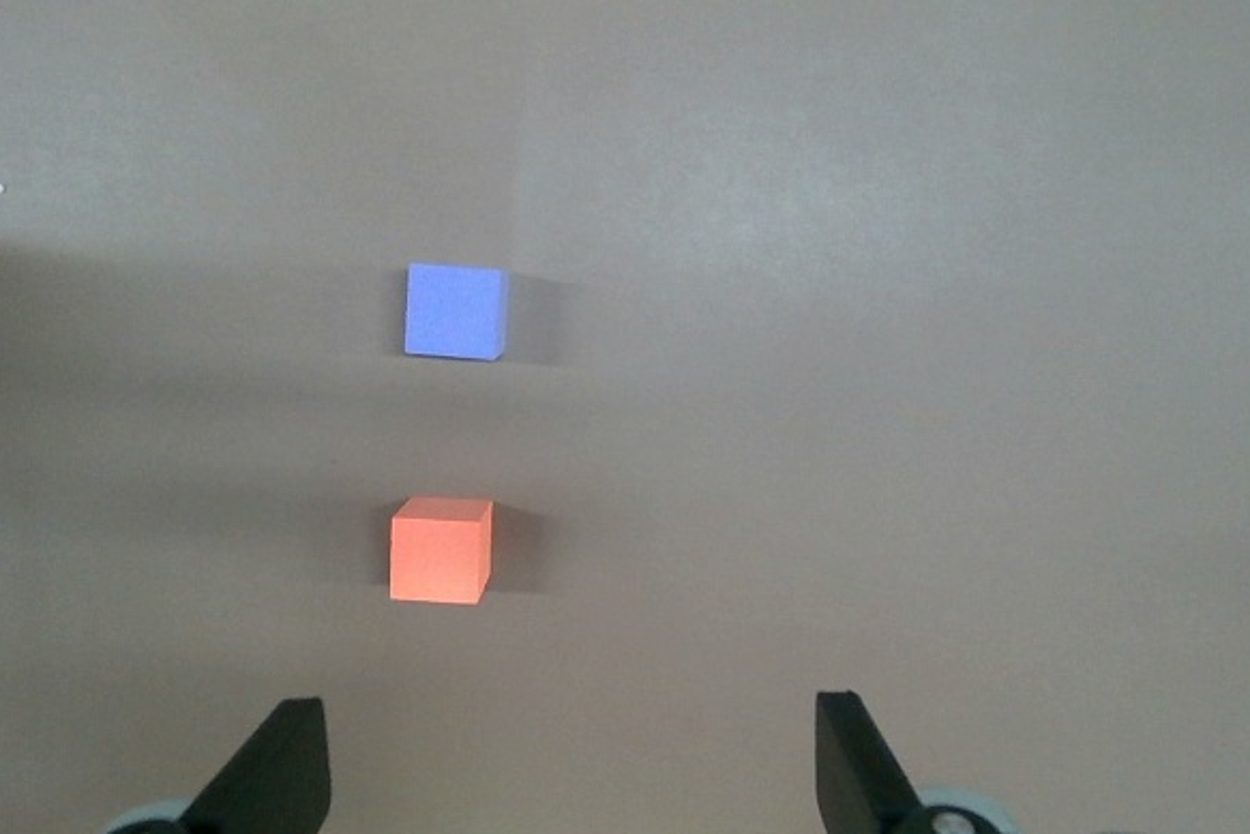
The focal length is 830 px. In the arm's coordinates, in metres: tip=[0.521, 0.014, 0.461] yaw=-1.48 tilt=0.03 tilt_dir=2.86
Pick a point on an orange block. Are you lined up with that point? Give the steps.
Orange block: pixel (444, 547)
Where the gripper would land: (612, 399)
Gap right in the image ≈ -0.117 m
Gap up in the image ≈ -0.096 m
Image right, in the arm's axes = (cos(yaw), sin(yaw)) = (cos(-1.48), sin(-1.48)) = (0.091, -0.996)
Image up, in the arm's axes = (-sin(yaw), cos(yaw)) = (0.996, 0.091)
Move = gap right · image right + gap up · image up = -0.117 · (0.091, -0.996) + (-0.096) · (0.996, 0.091) = (-0.106, 0.108) m
Target = tip + move = (0.521, 0.014) + (-0.106, 0.108) = (0.415, 0.122) m
Distance to move = √((-0.106)² + 0.108²) = 0.151 m
Lined up (within 0.02 m)? 0.151 ≥ 0.02, so no
